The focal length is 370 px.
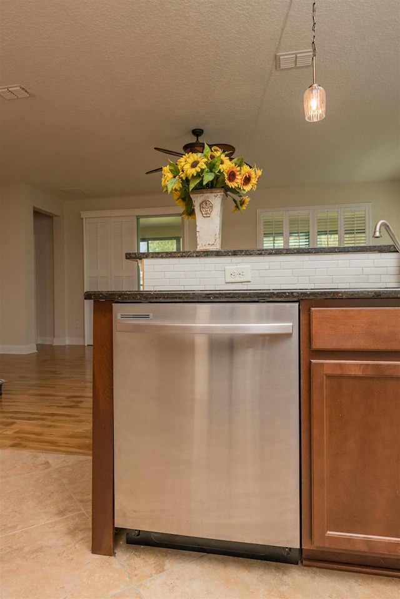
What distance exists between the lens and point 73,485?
71.0 inches

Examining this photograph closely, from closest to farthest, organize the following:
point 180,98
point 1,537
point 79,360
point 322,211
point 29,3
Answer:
point 1,537 < point 29,3 < point 180,98 < point 79,360 < point 322,211

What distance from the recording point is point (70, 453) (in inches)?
85.6

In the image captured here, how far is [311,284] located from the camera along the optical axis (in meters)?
1.66

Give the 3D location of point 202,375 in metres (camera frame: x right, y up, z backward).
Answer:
(0.01, -0.24, -1.18)

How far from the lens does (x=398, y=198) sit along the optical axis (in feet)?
21.1

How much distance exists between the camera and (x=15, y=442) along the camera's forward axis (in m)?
2.32

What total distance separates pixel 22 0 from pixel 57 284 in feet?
18.5

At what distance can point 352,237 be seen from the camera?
6605mm

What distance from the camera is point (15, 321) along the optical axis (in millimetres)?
6371

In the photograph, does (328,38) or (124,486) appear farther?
(328,38)

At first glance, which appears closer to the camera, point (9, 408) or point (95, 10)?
point (95, 10)

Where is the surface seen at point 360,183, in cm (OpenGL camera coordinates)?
(285, 205, -656)

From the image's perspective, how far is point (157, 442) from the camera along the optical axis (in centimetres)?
121

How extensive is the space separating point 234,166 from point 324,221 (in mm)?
5525

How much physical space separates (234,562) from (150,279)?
1149 mm

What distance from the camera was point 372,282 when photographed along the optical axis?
1646 millimetres

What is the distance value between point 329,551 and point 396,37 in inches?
136

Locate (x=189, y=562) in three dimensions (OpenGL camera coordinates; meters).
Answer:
(-0.03, -0.88, -1.24)

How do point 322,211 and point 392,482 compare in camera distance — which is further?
point 322,211

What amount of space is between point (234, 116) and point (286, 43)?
4.01 feet

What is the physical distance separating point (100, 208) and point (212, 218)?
20.4 feet

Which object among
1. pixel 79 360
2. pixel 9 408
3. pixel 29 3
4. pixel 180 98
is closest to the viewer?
pixel 29 3
